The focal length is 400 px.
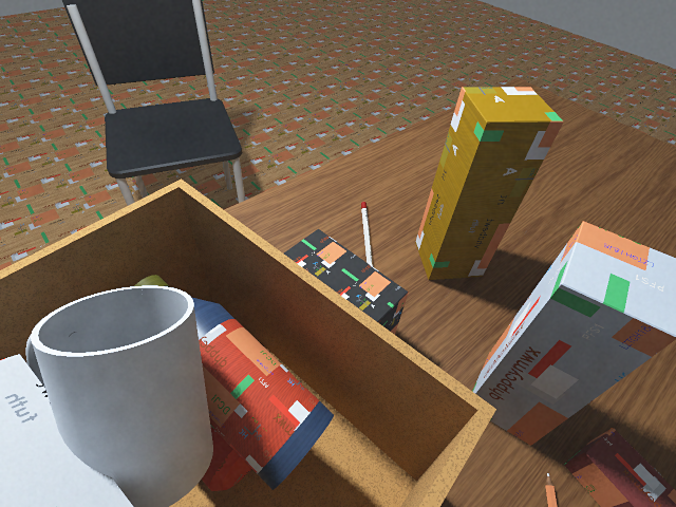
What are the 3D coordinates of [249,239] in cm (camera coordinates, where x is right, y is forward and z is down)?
(-6.7, 30.3, -1.1)

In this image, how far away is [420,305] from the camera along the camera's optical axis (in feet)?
1.572

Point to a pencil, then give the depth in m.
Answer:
[367, 233], 0.546 m

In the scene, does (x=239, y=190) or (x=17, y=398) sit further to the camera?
(x=239, y=190)

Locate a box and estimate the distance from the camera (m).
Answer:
[580,332], 0.264 m

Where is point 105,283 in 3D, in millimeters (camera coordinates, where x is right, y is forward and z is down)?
(-195, 332, 25)

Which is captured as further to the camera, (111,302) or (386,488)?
(386,488)

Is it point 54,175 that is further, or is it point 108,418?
point 54,175

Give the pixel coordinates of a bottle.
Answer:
(254, 395)

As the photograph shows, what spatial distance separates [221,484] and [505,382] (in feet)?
0.804

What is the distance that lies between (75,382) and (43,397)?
55mm

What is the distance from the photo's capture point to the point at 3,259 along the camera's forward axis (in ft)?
5.194

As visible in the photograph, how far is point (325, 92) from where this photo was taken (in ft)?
8.844

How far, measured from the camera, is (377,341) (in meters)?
0.258

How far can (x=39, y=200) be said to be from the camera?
182.3cm

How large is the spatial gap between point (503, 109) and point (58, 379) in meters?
0.381

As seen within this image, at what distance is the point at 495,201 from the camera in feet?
1.362

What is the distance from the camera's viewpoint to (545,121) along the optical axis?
0.350 metres

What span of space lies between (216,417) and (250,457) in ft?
0.116

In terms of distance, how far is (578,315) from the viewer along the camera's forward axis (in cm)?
25.7
